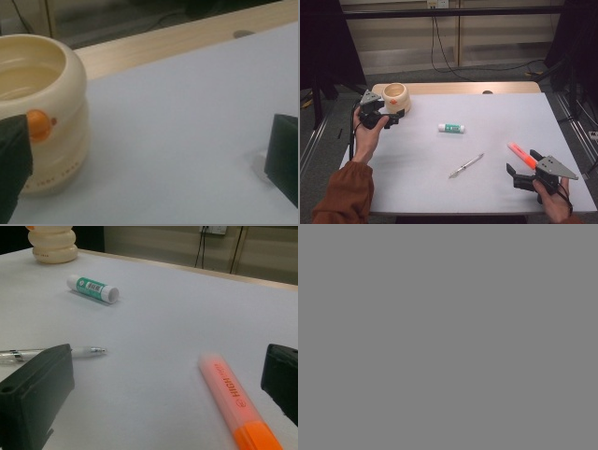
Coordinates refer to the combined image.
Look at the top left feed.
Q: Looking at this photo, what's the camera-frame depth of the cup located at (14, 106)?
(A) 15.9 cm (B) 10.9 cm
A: (A) 15.9 cm
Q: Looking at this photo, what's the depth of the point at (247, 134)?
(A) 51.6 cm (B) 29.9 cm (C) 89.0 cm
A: (B) 29.9 cm
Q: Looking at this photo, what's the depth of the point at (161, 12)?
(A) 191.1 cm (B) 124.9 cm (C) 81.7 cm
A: (A) 191.1 cm
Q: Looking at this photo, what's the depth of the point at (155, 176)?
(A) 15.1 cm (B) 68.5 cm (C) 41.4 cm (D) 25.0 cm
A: (D) 25.0 cm
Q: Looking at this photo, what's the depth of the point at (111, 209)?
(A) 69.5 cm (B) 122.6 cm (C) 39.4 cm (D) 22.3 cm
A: (D) 22.3 cm
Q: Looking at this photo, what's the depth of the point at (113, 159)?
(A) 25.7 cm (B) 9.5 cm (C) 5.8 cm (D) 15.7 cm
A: (A) 25.7 cm
